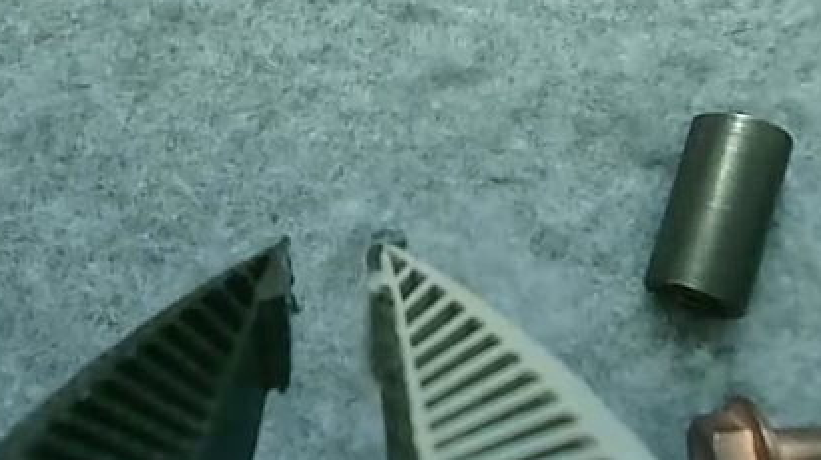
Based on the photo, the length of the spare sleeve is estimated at 3.7 cm.
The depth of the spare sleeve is 15.9 cm.
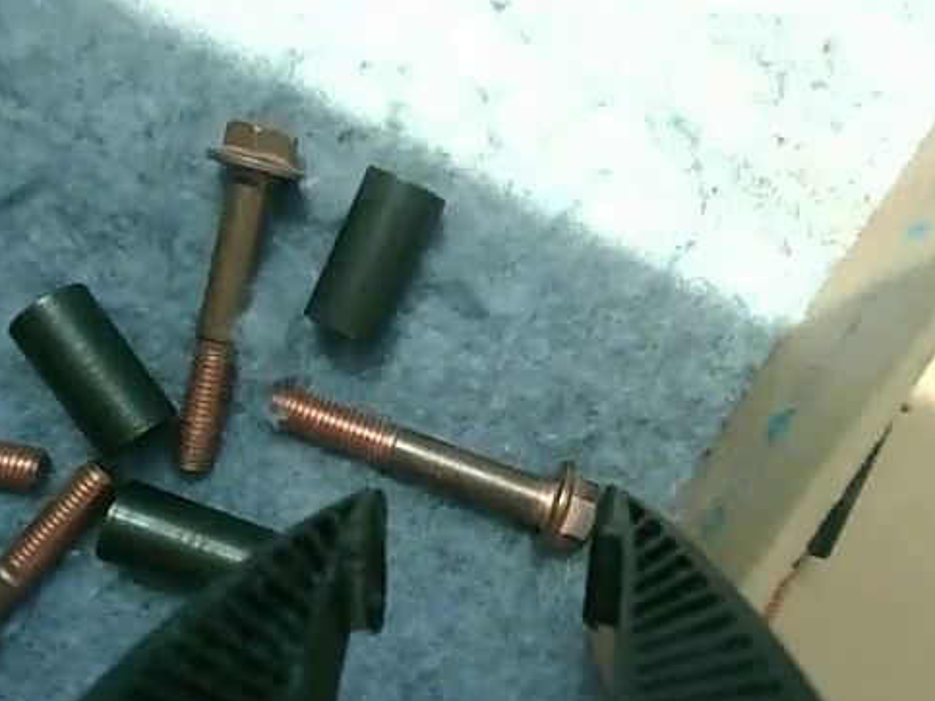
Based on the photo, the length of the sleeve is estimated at 3.4 cm.
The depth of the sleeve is 17.7 cm.
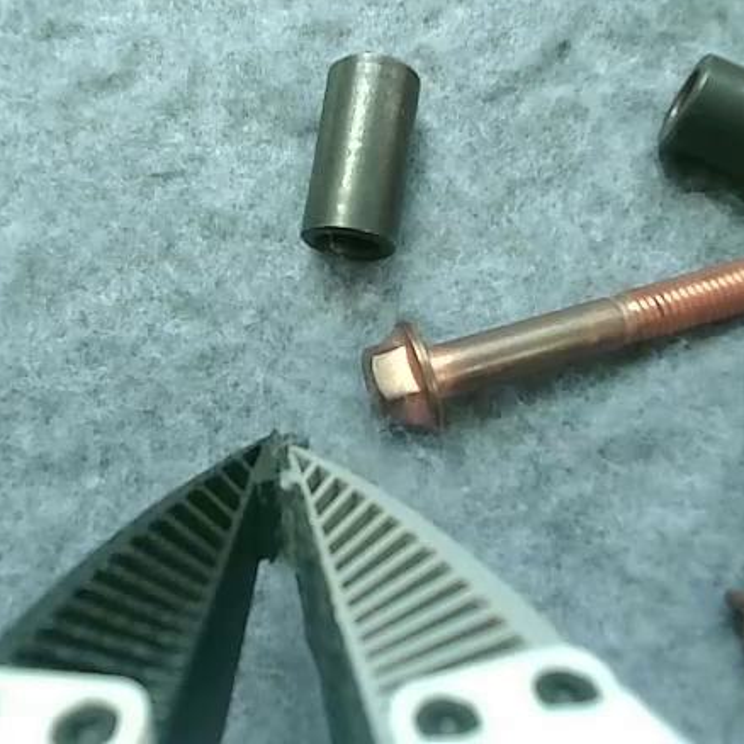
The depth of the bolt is 13.3 cm.
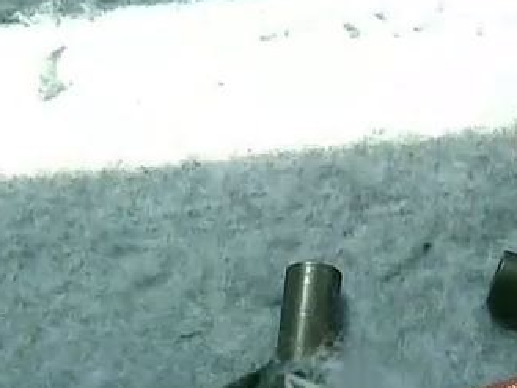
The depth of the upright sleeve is 21.5 cm.
